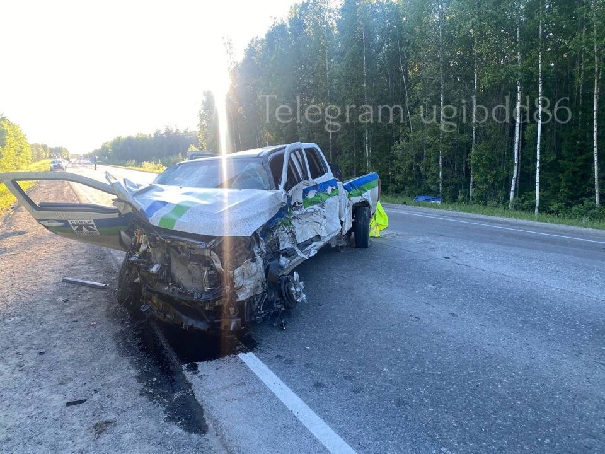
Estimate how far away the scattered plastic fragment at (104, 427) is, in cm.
259.8
